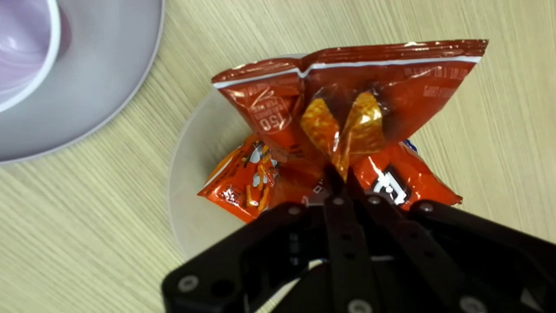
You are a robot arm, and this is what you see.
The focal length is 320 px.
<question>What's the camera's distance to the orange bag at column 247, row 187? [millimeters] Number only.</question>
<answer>279</answer>
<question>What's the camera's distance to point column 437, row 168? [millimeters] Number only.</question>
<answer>417</answer>
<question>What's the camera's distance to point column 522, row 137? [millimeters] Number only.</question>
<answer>462</answer>
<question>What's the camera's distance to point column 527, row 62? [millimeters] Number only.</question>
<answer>425</answer>
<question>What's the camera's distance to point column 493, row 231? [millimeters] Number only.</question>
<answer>106</answer>
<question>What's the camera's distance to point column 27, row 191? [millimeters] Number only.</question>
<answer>259</answer>
